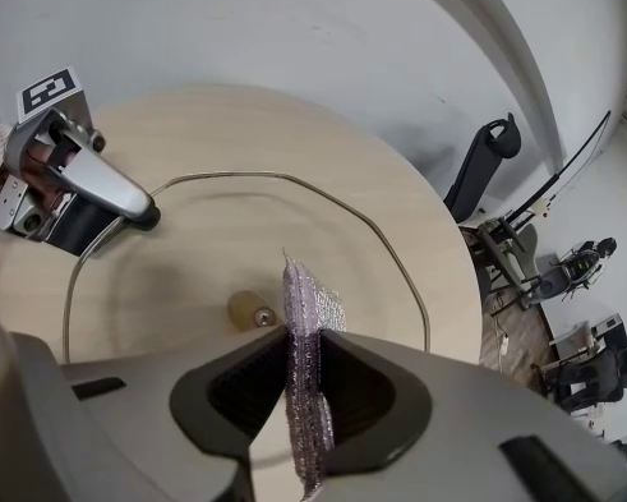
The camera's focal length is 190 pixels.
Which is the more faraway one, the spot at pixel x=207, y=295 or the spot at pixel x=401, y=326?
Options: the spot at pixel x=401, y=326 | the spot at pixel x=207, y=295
the spot at pixel x=401, y=326
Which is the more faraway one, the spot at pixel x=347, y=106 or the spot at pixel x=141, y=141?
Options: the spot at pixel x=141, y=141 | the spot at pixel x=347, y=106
the spot at pixel x=347, y=106
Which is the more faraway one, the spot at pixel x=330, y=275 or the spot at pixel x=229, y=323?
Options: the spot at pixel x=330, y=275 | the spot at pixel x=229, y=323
the spot at pixel x=330, y=275
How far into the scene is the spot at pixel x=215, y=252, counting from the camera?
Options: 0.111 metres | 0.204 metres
0.204 metres
